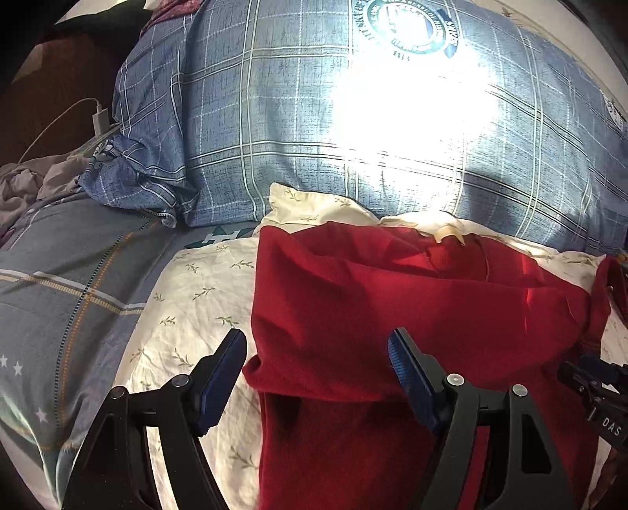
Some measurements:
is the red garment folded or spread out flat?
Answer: partly folded over
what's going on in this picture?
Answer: black gripper jaws are held over a red piece of clothing on a cream leaf-print cloth, with a blue plaid pillow behind it.
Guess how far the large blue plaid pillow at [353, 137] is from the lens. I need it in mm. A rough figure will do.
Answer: 280
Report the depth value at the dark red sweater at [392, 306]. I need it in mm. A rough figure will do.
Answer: 204
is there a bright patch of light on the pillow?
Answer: yes, there's a bright patch of light on it.
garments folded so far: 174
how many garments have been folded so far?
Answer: 174 garments
